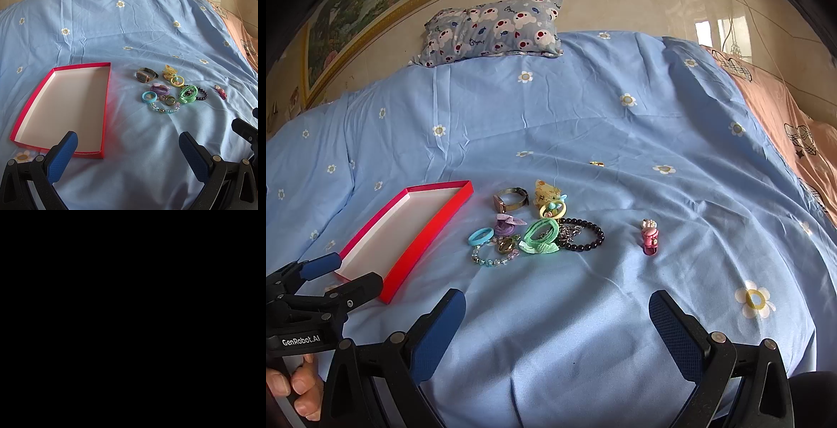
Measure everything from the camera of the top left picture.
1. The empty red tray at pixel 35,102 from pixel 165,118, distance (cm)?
32.7 centimetres
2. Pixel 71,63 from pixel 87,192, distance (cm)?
47.2 centimetres
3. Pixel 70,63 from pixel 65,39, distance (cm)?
14.9 centimetres
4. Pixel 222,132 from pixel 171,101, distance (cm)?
13.5 centimetres
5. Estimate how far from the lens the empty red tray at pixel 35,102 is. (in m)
0.260 metres
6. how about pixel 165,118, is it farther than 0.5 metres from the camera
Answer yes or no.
no
